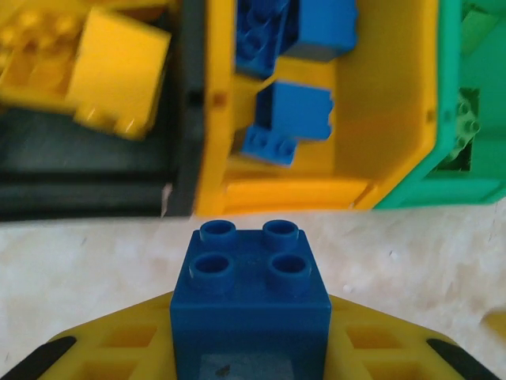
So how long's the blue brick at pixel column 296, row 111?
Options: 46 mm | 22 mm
46 mm
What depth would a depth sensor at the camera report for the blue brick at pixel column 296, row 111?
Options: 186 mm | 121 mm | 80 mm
186 mm
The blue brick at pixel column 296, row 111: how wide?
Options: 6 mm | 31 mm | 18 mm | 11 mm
31 mm
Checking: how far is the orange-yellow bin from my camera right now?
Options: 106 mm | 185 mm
185 mm
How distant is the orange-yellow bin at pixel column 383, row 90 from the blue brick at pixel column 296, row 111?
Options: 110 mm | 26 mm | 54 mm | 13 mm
54 mm
